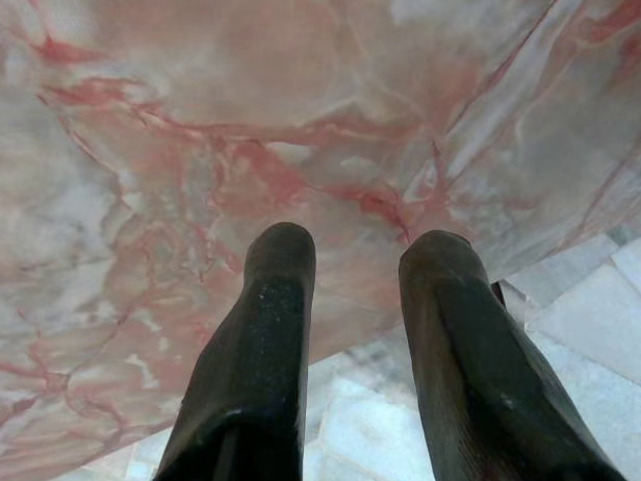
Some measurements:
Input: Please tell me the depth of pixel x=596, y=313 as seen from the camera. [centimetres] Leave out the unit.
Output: 81.3
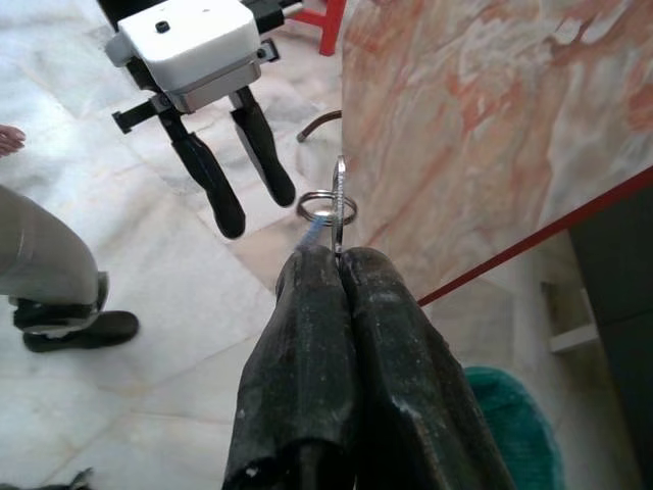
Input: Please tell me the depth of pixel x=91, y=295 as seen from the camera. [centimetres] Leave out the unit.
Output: 45.4
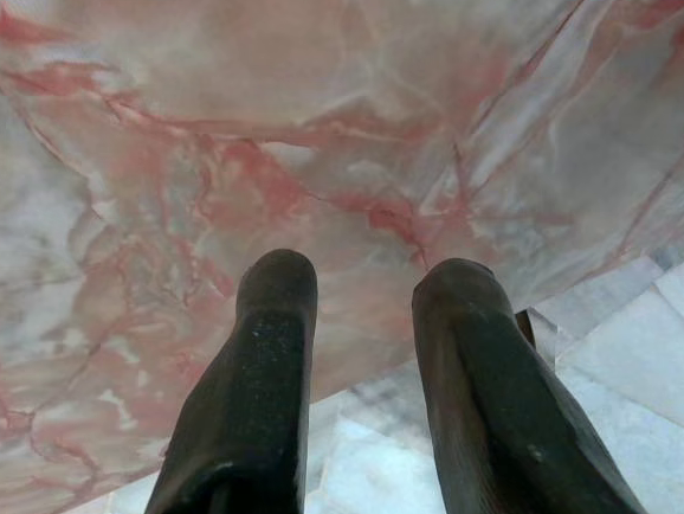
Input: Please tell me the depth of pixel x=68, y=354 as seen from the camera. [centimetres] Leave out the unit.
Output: 28.7
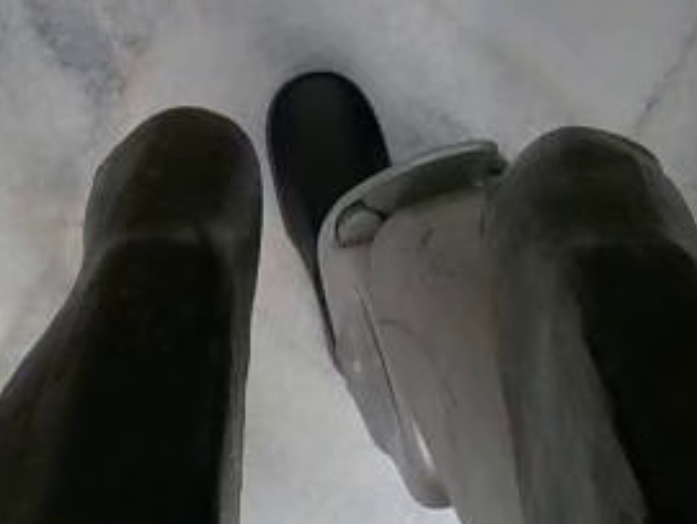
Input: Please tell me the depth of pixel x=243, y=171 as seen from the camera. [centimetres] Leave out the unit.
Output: 9.7
